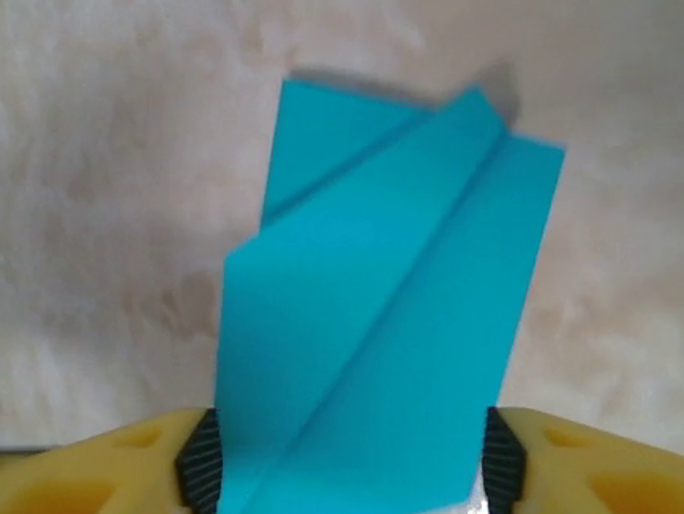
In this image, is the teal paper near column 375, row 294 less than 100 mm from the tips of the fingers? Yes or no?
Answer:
Yes.
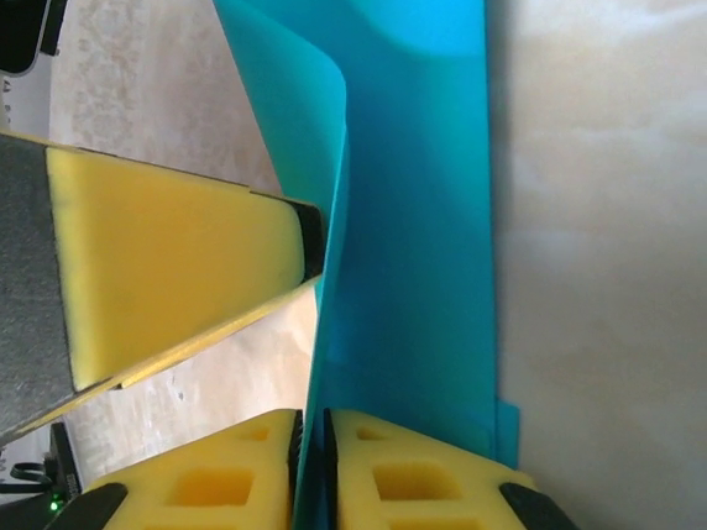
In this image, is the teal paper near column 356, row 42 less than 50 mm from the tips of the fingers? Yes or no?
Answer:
No.
